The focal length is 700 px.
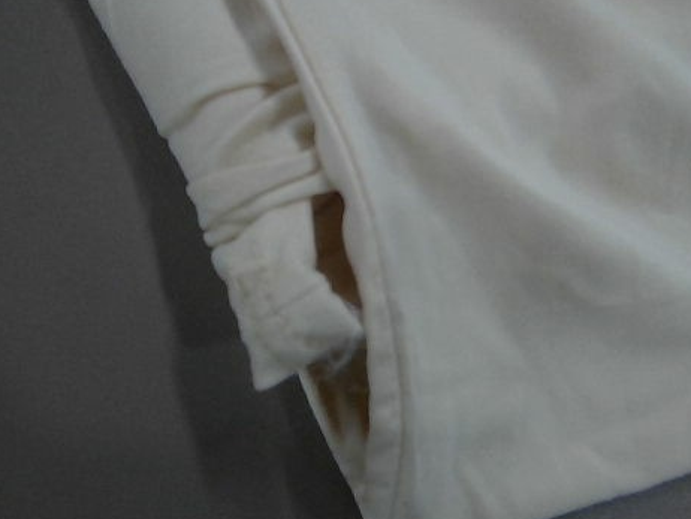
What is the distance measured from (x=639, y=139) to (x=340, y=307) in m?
0.086

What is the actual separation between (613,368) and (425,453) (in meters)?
0.056

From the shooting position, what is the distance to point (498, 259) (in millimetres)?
150

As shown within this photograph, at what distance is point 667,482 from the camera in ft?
0.596

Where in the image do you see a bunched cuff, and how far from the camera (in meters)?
[275,305], 0.130 meters

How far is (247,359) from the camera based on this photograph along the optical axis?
0.164 metres

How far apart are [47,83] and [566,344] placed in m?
0.134

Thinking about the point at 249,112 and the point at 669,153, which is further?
the point at 669,153

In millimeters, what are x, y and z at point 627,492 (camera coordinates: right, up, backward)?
(71, -58, -176)

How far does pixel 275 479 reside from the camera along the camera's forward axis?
0.540 feet

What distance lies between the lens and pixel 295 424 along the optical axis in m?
0.166

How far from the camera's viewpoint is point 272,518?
164 mm

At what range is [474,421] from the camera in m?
0.156

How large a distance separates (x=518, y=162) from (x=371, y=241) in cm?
4.2

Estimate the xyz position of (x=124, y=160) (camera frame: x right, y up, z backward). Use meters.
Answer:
(-0.051, 0.023, -0.161)

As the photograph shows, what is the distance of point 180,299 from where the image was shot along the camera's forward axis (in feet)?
0.531

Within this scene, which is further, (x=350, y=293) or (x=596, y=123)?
(x=596, y=123)

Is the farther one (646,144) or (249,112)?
(646,144)
